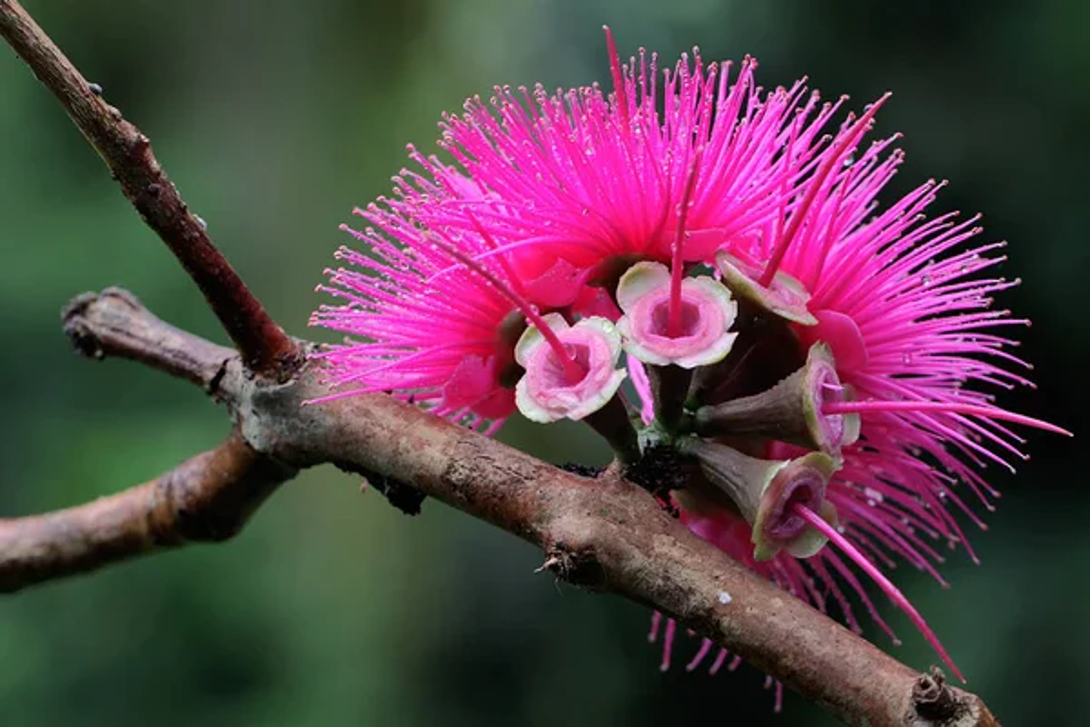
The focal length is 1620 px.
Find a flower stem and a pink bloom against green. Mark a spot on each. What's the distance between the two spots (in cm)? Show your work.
Flower stem: at (616, 429), depth ≈ 22.2 cm
Pink bloom against green: at (700, 311), depth ≈ 21.8 cm
Offset in the image plane ≈ 1.9 cm
Depth offset = 22.2 − 21.8 = 0.4 cm
Total distance = √(offset in the image plane² + depth offset²) = √(1.9² + 0.4²) = 1.9 cm
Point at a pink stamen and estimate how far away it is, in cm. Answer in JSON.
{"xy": [941, 409], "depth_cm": 21.6}
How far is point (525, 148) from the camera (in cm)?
23.0
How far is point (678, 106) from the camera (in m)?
0.234
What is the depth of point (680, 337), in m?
0.218
